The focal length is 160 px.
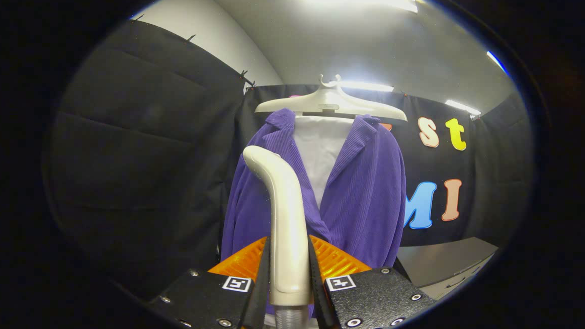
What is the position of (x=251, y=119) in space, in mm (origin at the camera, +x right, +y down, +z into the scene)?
(-262, -335, 1008)

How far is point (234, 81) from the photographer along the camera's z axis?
3.391 ft

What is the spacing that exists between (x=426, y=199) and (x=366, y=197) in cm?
76.7

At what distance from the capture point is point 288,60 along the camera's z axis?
2423 mm

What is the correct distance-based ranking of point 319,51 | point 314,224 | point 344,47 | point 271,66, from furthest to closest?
point 271,66, point 319,51, point 344,47, point 314,224

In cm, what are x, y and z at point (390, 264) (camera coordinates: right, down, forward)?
(21.8, 25.2, 24.7)

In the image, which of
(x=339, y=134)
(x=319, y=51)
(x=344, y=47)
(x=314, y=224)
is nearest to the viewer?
(x=314, y=224)

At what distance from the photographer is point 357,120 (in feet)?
0.990

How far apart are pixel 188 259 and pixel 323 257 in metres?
0.919

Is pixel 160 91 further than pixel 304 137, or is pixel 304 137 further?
pixel 160 91

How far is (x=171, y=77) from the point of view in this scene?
0.554m

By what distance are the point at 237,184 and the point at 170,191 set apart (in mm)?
533

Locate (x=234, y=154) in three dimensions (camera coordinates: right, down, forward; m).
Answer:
(-0.344, -0.068, 0.939)

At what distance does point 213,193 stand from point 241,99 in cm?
78.3

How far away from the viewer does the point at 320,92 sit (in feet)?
1.242

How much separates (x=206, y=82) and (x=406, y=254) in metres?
1.385

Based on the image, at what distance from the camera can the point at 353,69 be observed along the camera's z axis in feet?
7.617

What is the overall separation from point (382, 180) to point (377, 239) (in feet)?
0.432

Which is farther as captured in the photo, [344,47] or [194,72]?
[344,47]

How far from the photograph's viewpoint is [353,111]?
1.115ft

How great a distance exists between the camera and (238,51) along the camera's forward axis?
5.099 feet

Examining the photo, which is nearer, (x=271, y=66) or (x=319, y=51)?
(x=319, y=51)

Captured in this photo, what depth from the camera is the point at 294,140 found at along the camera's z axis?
0.324 meters
